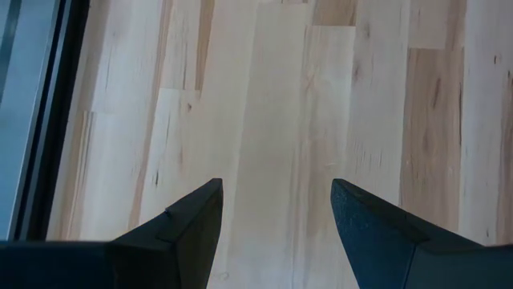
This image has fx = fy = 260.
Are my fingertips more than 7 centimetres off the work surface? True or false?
True
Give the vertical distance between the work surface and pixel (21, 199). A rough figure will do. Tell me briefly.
Its height is 2 centimetres.
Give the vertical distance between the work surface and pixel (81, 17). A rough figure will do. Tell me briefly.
Its height is 0 centimetres.
